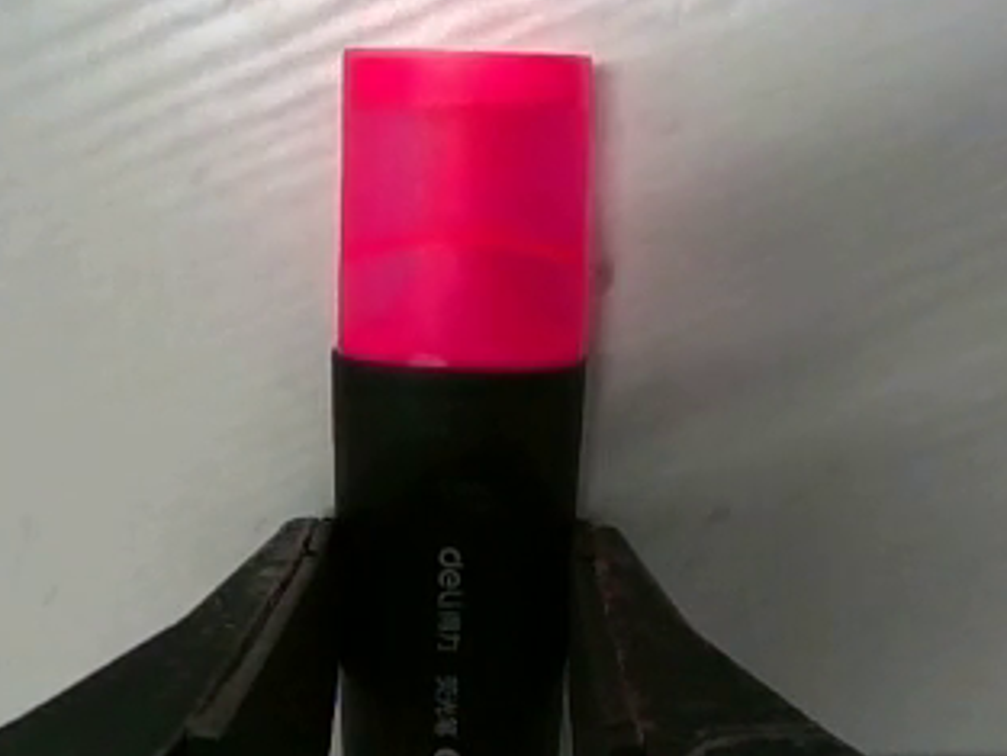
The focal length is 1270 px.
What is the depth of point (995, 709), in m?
0.149
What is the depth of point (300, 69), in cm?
14.0
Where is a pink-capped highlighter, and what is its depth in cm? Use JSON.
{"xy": [464, 207], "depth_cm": 12.6}
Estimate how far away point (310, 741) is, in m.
0.122
